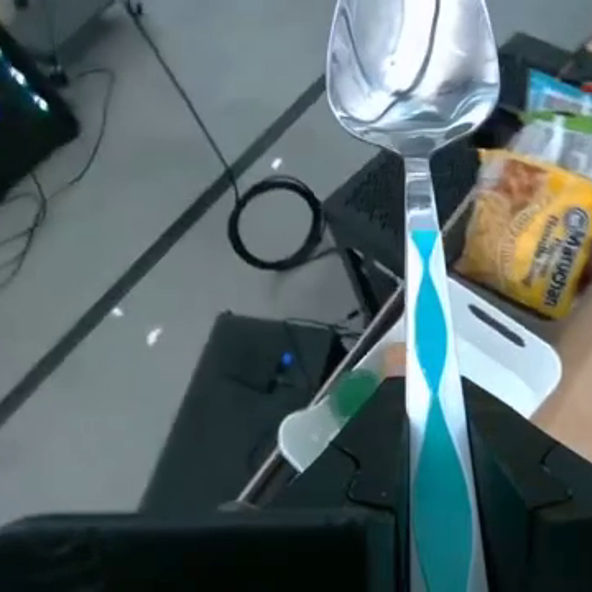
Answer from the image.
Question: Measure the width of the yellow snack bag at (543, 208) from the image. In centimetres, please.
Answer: approximately 10.5 cm

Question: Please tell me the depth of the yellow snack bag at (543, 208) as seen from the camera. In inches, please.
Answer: approximately 17.5 in

